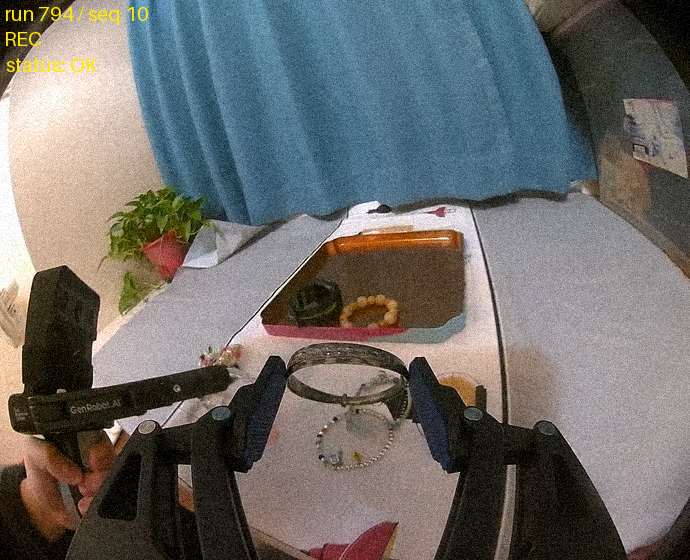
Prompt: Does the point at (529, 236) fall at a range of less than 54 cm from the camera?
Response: yes

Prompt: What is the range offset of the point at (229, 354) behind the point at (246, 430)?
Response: approx. 22 cm

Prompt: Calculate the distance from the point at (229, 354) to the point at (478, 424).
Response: approx. 28 cm

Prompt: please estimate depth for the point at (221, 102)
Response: approx. 55 cm

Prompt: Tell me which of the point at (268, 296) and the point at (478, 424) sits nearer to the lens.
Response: the point at (478, 424)

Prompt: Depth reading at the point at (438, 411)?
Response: approx. 8 cm

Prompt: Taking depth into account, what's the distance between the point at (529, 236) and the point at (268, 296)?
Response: approx. 44 cm

